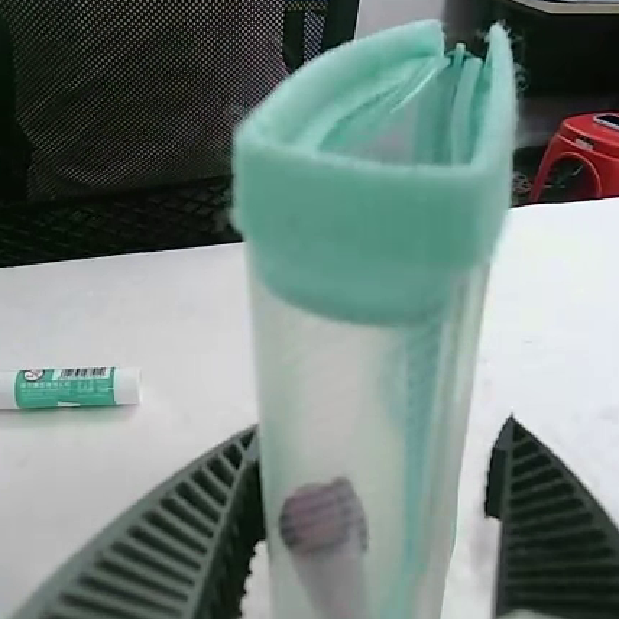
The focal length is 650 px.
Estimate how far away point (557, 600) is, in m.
0.085
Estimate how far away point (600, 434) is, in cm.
36.1
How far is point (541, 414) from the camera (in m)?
0.370
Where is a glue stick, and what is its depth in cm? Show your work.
Position in the image: (90, 386)
Edge pixels: (54, 369), (55, 407)
Apparent size = sqrt((55 - 54)^2 + (407 - 369)^2) = 38 px
True size: about 1.9 cm
Distance = focal length * true size / apparent size = 650 * 1.9 / 38 = 32.5 cm
